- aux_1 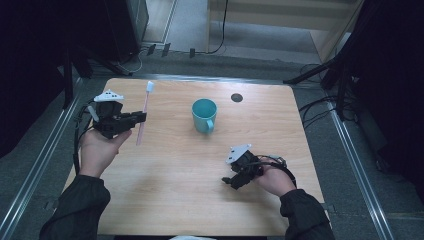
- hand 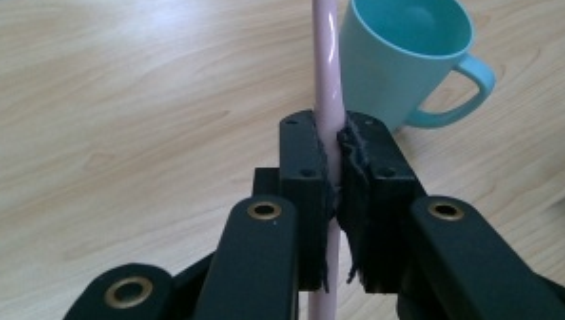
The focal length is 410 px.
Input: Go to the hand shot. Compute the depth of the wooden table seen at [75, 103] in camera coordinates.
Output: ~12.1 in.
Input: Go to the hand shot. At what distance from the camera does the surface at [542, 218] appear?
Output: ~13.1 in.
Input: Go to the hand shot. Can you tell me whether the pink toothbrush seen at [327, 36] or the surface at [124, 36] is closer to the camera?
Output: The pink toothbrush seen at [327, 36].
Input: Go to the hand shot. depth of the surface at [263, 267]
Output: ~2.4 in.
